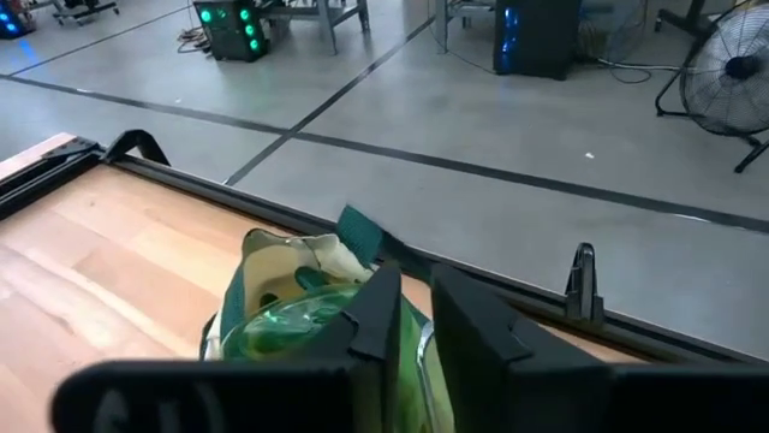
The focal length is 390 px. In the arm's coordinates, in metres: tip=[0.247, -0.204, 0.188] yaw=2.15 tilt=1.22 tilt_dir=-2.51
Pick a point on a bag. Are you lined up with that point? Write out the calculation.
Bag: pixel (303, 272)
Going straight down, the gripper lands: below the image
Gap right in the image ≈ -0.069 m
Gap up in the image ≈ 0.080 m
Image right, in the arm's axes = (cos(yaw), sin(yaw)) = (cos(2.15), sin(2.15)) = (-0.547, 0.837)
Image up, in the arm's axes = (-sin(yaw), cos(yaw)) = (-0.837, -0.547)
Move = gap right × image right + gap up × image up = -0.069 × (-0.547, 0.837) + 0.080 × (-0.837, -0.547) = (-0.029, -0.102) m
New position = tip + move = (0.247, -0.204) + (-0.029, -0.102) = (0.218, -0.306) m
Length of the move = √((-0.029)² + (-0.102)²) = 0.106 m
Lined up (within 0.02 m)? 0.106 ≥ 0.02, so no
